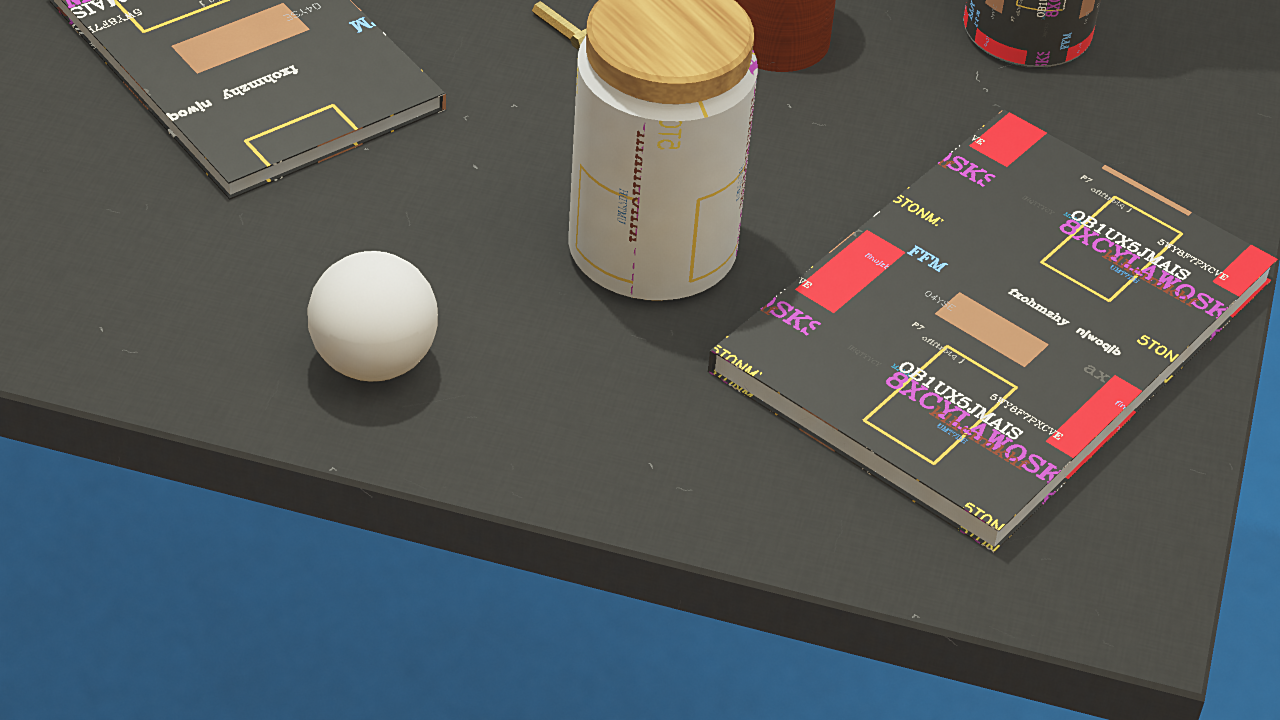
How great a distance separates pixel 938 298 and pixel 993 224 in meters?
0.059

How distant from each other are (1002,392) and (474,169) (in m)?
0.279

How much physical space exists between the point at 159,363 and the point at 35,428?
0.060 metres

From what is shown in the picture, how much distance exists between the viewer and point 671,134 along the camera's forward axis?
1158mm

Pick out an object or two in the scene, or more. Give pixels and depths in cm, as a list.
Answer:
- jar (661,144): 116.2 cm
- ball (372,316): 115.0 cm

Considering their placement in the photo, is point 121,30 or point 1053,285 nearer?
point 1053,285

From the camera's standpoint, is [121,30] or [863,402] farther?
[121,30]

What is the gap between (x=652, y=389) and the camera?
1196 mm

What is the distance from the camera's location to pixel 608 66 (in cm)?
115.0

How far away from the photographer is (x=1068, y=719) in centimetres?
219.6

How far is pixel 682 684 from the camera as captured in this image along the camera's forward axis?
219.8cm

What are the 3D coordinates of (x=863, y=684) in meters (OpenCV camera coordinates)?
(0.181, 0.263, 2.209)

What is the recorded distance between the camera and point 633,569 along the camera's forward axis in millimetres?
1135

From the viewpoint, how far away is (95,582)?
2.238 m

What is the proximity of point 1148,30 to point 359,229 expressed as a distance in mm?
429

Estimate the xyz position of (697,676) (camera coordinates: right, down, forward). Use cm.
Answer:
(4.7, 25.6, 220.5)

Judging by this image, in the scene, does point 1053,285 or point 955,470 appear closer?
point 955,470

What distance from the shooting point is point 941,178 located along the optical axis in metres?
1.285
